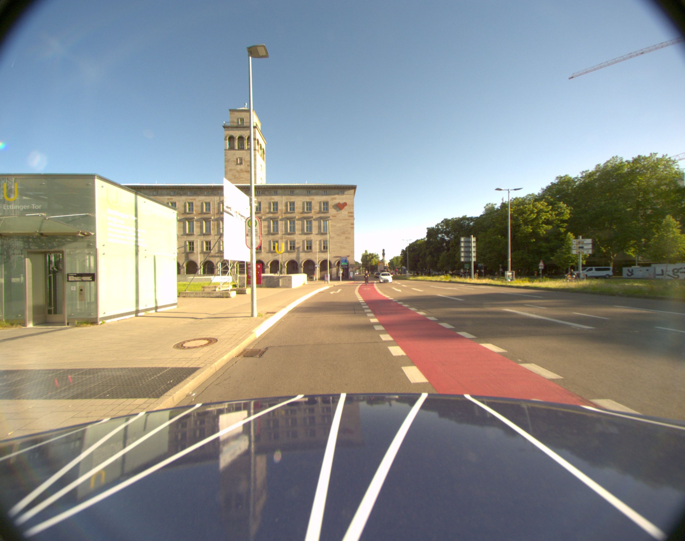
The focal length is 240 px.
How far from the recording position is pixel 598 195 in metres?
54.1

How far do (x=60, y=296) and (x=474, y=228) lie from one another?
75800 millimetres

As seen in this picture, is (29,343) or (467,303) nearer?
(29,343)

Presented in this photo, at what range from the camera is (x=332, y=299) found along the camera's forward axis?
47.8 ft

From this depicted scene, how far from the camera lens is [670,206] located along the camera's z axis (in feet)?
153

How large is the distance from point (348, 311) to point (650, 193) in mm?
74158

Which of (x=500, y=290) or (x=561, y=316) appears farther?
(x=500, y=290)

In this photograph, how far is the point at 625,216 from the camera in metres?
47.1

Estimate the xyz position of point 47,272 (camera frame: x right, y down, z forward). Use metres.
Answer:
(-8.91, -0.01, 7.23)

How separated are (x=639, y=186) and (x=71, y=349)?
82.9 metres

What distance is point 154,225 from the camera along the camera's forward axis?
353 inches

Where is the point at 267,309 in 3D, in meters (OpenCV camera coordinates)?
(-3.25, 1.53, 10.20)

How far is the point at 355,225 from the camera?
5154 centimetres

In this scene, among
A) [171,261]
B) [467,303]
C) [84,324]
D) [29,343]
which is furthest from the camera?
[467,303]

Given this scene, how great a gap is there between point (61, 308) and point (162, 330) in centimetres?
336

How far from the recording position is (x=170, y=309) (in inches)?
385

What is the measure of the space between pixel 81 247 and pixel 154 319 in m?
2.89

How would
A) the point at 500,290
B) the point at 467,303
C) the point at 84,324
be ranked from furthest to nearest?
the point at 500,290
the point at 467,303
the point at 84,324

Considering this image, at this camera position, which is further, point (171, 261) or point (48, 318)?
point (171, 261)

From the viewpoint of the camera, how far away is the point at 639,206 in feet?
158

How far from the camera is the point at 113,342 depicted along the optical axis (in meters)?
5.57

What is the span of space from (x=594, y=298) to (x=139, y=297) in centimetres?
1864

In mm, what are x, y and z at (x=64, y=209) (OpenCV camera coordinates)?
(-7728, -1763, 6659)
